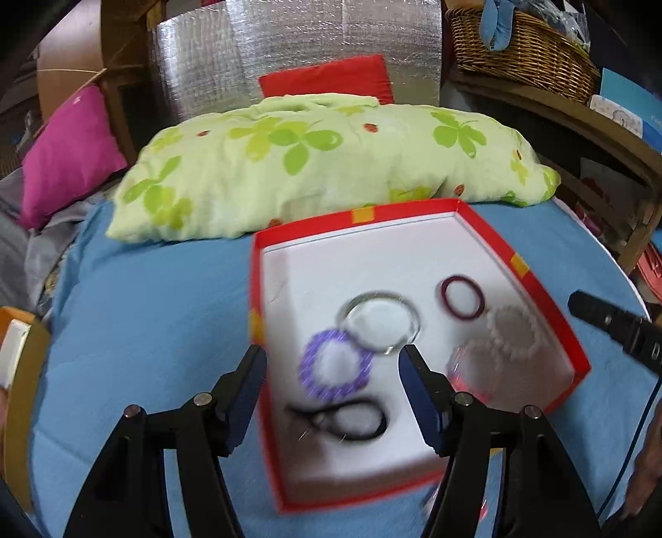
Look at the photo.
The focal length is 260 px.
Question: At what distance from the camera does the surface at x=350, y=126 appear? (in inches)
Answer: about 10.9in

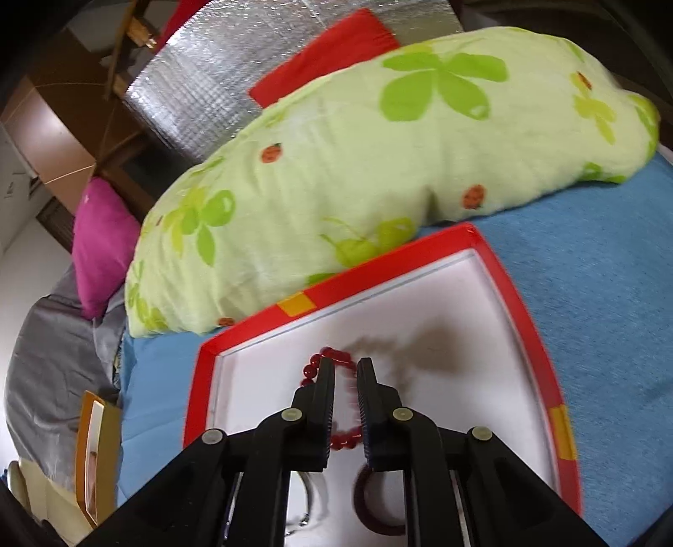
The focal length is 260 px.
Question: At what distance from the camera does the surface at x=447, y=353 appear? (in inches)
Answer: about 5.3in

